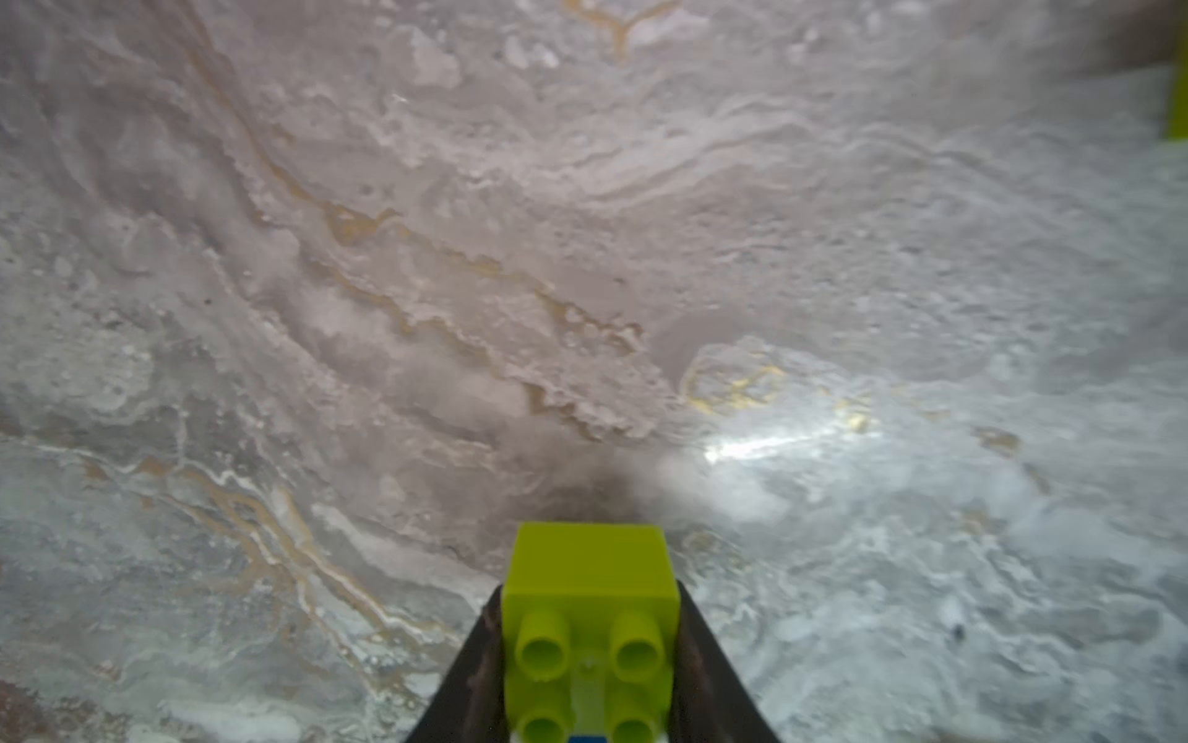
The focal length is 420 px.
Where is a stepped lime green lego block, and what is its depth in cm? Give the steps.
Position in the image: (591, 599)
Endpoints: (503, 633), (675, 633)
Apparent size = 675 - 503 = 172 px
Physical size ~ 3.2 cm
Depth = focal length * physical size / apparent size = 420 * 3.2 / 172 = 7.8 cm
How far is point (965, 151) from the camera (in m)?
0.080
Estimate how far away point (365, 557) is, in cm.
10.7
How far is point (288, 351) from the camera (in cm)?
9.3
